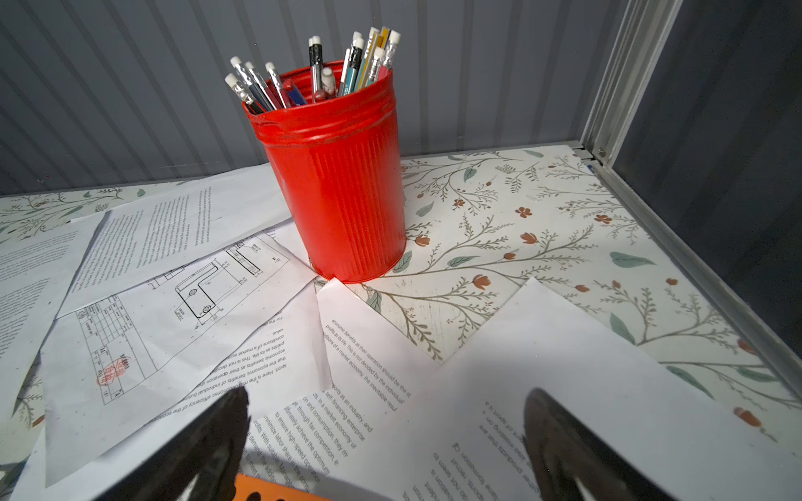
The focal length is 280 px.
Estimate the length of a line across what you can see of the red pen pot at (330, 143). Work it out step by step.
Physical size ≈ 9.4 cm
Edges: (277, 179), (400, 169)
Size in the image = √((400 - 277)² + (179 - 169)²) = 123 px
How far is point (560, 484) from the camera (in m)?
0.079
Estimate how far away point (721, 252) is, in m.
0.263
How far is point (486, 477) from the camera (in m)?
0.159
